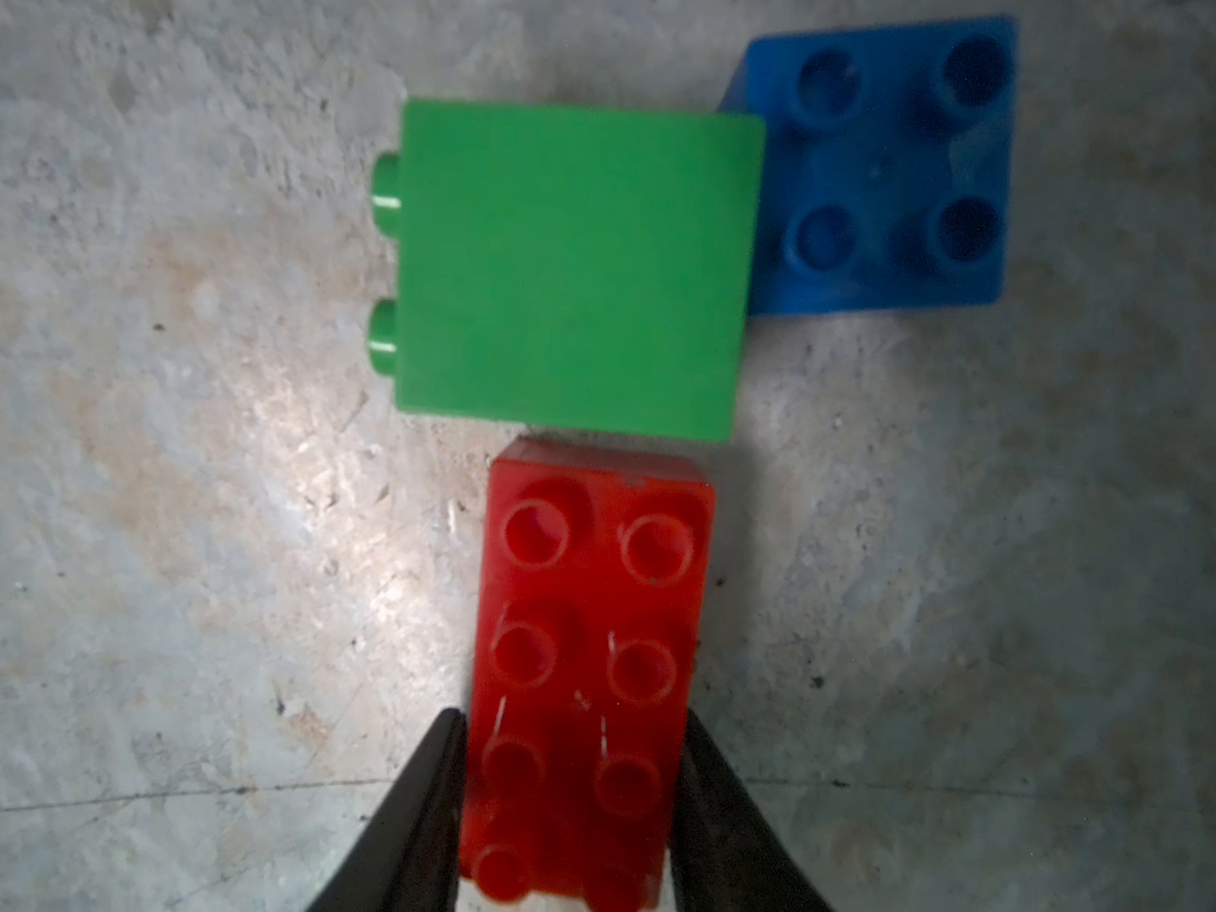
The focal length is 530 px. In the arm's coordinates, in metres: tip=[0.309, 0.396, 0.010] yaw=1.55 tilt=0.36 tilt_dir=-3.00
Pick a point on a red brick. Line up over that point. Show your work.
Red brick: at (589, 624)
Where the gripper would land: (556, 738)
Offset right in the image ≈ 0.004 m
Offset up in the image ≈ 0.028 m
Image right, in the arm's axes = (cos(yaw), sin(yaw)) = (cos(1.55), sin(1.55)) = (0.021, 1.000)
Image up, in the arm's axes = (-sin(yaw), cos(yaw)) = (-1.000, 0.021)
Move = offset right · image right + offset up · image up = 0.004 · (0.021, 1.000) + 0.028 · (-1.000, 0.021) = (-0.028, 0.005) m
Target = tip + move = (0.309, 0.396) + (-0.028, 0.005) = (0.281, 0.401) m
Length of the move = √((-0.028)² + 0.005²) = 0.028 m
Lined up to begin with (within 0.02 m)? 0.028 ≥ 0.02, so no
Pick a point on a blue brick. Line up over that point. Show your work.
Blue brick: at (878, 179)
Where the gripper would land: (556, 738)
Offset right in the image ≈ 0.039 m
Offset up in the image ≈ 0.084 m
Image right, in the arm's axes = (cos(yaw), sin(yaw)) = (cos(1.55), sin(1.55)) = (0.021, 1.000)
Image up, in the arm's axes = (-sin(yaw), cos(yaw)) = (-1.000, 0.021)
Move = offset right · image right + offset up · image up = 0.039 · (0.021, 1.000) + 0.084 · (-1.000, 0.021) = (-0.083, 0.041) m
Target = tip + move = (0.309, 0.396) + (-0.083, 0.041) = (0.226, 0.437) m
Length of the move = √((-0.083)² + 0.041²) = 0.093 m
Lined up to begin with (within 0.02 m)? 0.093 ≥ 0.02, so no
